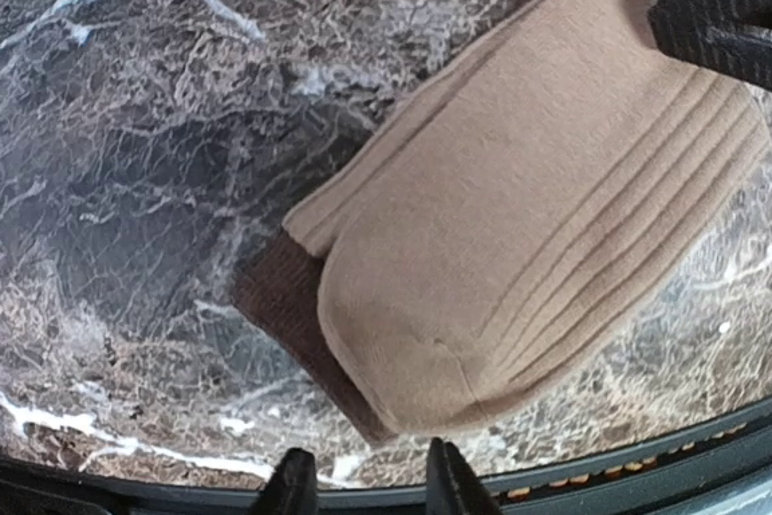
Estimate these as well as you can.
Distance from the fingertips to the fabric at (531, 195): 7.6cm.
